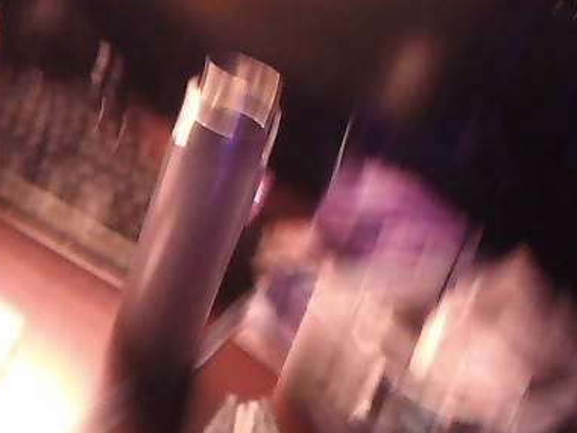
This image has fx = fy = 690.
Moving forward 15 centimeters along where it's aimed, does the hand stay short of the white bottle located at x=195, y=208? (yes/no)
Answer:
yes
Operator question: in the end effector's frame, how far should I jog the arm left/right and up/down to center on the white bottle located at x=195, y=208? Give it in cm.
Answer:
7.2 centimeters to the left; 18.6 centimeters down
